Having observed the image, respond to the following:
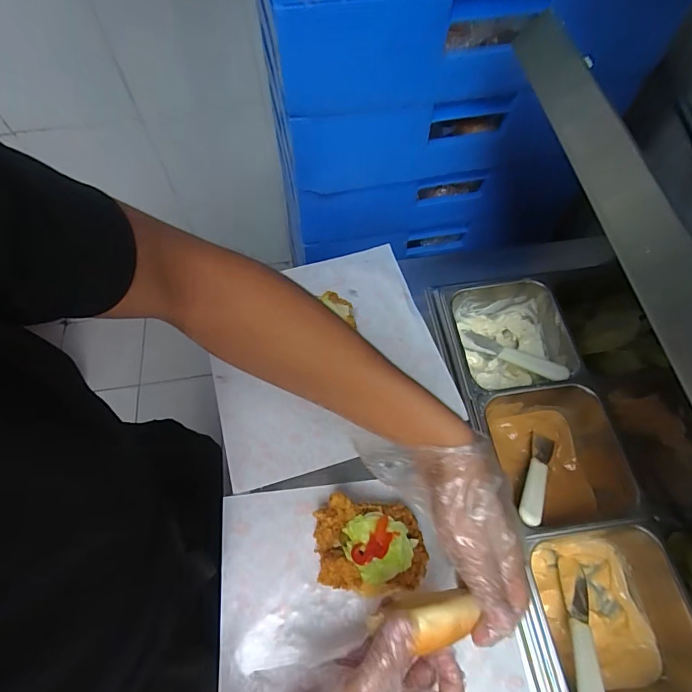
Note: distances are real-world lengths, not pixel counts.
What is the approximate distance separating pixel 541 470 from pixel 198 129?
3.481ft

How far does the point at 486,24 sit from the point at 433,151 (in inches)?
6.31

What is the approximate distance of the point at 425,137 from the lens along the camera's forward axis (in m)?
0.592

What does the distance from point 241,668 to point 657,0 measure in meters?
0.852

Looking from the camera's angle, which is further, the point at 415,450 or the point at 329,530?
the point at 329,530

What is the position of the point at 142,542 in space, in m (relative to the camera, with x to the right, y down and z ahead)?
(-0.155, 0.150, 0.328)

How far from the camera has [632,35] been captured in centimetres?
52.3

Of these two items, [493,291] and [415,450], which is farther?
[493,291]

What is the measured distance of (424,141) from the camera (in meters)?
0.597

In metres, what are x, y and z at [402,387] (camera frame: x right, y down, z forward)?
(0.041, 0.030, 0.315)

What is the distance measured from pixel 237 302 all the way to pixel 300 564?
325 mm

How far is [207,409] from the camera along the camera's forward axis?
1.448 metres

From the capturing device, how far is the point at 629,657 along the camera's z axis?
471 millimetres

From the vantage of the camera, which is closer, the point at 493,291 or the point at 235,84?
the point at 493,291

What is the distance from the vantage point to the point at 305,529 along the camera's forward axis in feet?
1.629

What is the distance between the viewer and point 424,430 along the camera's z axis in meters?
0.314

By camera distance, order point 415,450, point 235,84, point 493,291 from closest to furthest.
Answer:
1. point 415,450
2. point 493,291
3. point 235,84

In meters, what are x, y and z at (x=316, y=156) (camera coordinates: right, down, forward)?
(-0.040, -0.254, 0.577)

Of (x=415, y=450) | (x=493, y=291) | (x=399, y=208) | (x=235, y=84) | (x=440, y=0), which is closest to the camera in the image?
(x=415, y=450)

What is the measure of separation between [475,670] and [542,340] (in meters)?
0.422

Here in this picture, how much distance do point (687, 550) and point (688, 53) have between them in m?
0.622

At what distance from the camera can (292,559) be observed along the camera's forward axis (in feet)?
1.581

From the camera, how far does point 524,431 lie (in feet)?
1.944
